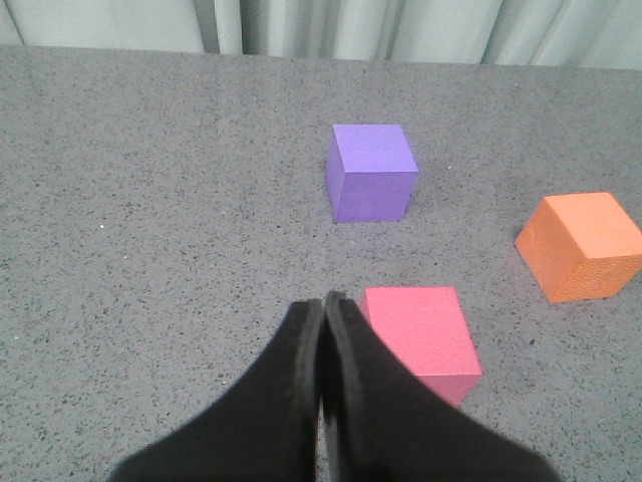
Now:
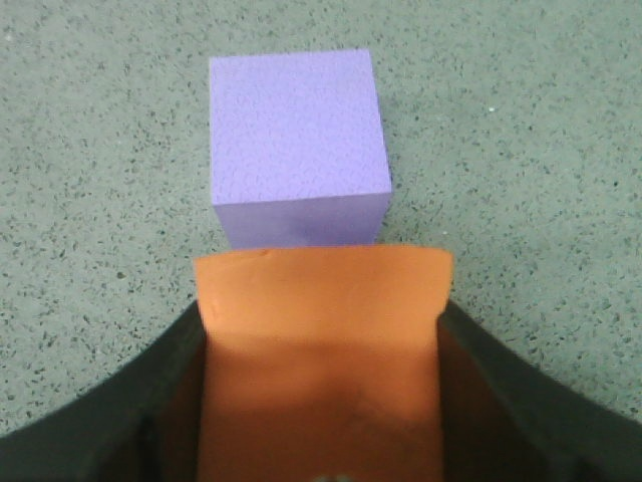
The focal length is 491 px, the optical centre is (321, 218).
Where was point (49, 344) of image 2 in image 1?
[249, 252]
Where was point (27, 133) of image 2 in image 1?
[218, 167]
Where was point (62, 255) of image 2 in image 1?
[248, 217]
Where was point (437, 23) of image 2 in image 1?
[418, 131]
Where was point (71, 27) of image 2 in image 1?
[232, 124]
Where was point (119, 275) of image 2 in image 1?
[278, 226]
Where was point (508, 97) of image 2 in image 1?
[457, 162]
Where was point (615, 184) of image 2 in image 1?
[513, 197]
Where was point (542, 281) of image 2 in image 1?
[484, 234]
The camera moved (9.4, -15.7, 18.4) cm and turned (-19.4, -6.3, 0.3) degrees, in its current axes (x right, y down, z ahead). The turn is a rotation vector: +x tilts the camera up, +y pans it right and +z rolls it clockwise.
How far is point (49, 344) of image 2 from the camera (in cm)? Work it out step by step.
In image 1: (249, 252)
Lens distortion: small
With the camera's turn undone = (249, 252) rotated by (19.4, 6.3, -0.3) degrees = (302, 83)
Parallax in y = 83 - 344 = -261 px
Pixels from centre = 83 - 218 = -135 px
Depth = (focal length × move down - pixels from centre × move ahead) / parallax = (491 × (-15.7) - (-135) × 18.4) / (-261) = (-7708.7 - (-2484)) / (-261) = -5224.7 / (-261) = 20.0 cm
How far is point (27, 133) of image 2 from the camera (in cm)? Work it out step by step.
In image 1: (218, 167)
Lens distortion: small
With the camera's turn undone = (218, 167) rotated by (19.4, 6.3, -0.3) degrees = (266, -11)
Parallax in x = 266 - 27 = 239 px
Pixels from centre = 266 - 321 = -55 px
Depth = (focal length × move right - pixels from centre × move ahead) / parallax = (491 × 9.4 - (-55) × 18.4) / 239 = (4615.4 - (-1012)) / 239 = 5627.4 / 239 = 23.5 cm
